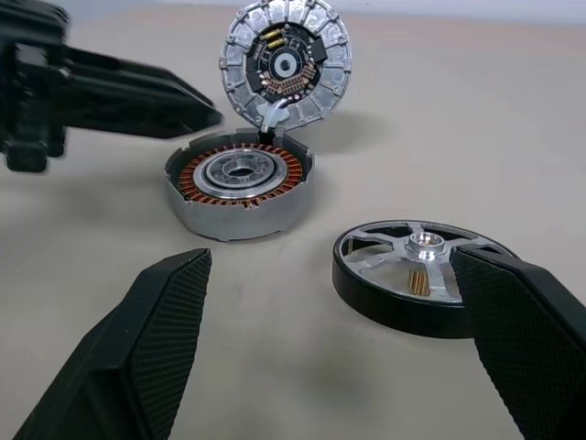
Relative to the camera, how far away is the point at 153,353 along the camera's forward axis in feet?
0.209

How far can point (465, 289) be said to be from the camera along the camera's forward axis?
95 millimetres

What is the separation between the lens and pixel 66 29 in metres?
0.145

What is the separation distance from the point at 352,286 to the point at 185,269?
9.3cm

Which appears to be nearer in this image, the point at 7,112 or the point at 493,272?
the point at 493,272

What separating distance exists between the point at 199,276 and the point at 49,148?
0.386ft

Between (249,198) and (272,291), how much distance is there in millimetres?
57

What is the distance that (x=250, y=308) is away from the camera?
17.6 cm

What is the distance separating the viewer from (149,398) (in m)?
0.062

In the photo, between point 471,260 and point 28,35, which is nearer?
point 471,260

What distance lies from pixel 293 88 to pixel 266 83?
1.9cm

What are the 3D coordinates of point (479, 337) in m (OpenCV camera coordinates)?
(0.045, 0.029, 0.088)

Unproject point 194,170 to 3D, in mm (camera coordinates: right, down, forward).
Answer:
(-64, -33, 232)

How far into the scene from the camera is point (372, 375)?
0.479 feet

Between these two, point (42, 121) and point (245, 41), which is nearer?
point (42, 121)

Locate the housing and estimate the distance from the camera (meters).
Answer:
(417, 275), 0.160 meters

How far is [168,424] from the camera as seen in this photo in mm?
70

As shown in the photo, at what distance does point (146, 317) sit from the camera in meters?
0.063
